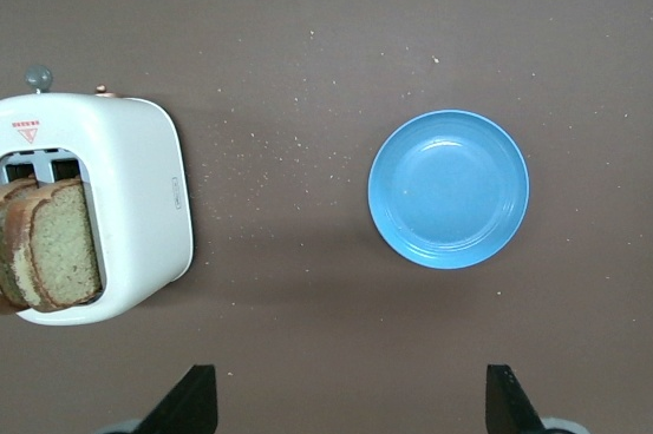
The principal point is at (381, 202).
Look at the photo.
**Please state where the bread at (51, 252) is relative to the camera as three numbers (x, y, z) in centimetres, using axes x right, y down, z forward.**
(-27.5, 4.3, 37.7)

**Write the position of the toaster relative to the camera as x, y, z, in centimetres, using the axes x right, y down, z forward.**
(-25.2, -5.6, 43.0)

